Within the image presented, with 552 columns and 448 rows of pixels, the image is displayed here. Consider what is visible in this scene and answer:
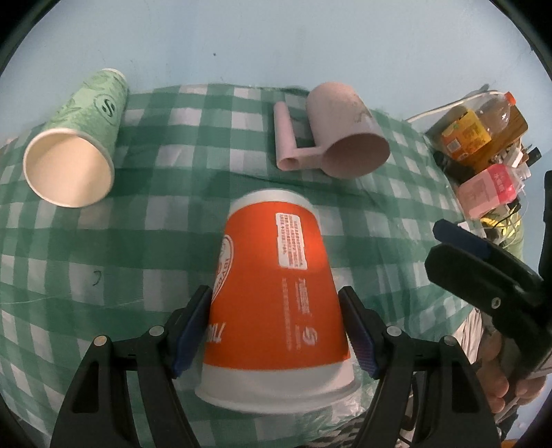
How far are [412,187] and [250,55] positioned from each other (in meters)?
0.290

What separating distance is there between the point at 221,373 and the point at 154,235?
11.6 centimetres

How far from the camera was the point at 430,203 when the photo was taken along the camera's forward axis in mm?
274

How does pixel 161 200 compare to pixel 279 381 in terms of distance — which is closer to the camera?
pixel 279 381

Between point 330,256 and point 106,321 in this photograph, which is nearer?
point 106,321

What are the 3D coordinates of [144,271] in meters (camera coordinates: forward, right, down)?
(0.134, -0.096, 0.029)

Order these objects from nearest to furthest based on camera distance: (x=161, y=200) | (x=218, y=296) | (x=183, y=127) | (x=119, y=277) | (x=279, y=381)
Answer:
(x=279, y=381), (x=218, y=296), (x=119, y=277), (x=161, y=200), (x=183, y=127)

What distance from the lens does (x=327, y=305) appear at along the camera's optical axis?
90 millimetres

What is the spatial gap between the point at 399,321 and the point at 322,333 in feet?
0.547

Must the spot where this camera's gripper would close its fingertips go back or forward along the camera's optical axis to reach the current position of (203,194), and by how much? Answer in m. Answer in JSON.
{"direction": "forward", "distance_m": 0.037}

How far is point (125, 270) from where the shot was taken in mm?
129

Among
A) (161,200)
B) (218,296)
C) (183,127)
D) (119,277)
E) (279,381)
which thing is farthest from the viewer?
(183,127)

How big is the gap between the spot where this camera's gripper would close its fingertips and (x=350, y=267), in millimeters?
92

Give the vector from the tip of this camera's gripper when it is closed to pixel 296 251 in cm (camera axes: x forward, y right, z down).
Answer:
(-3.2, 1.0, -2.6)

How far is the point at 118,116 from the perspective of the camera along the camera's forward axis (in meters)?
0.129

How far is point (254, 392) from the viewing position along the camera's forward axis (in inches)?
2.44

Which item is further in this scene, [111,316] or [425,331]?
[425,331]

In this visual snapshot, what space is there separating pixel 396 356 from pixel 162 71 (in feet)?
1.049

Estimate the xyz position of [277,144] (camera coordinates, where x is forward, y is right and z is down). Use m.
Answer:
(0.195, 0.003, -0.086)

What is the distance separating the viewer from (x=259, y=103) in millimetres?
226

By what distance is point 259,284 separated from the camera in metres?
0.088

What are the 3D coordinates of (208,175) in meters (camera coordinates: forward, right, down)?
(0.175, -0.058, -0.050)

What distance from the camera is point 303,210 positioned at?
0.120 metres

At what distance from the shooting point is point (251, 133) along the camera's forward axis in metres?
0.205

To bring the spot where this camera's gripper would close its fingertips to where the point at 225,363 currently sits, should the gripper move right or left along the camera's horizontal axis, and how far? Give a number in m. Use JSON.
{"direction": "left", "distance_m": 0.019}

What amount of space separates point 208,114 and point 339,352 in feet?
0.785

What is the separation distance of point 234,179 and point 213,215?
0.040 m
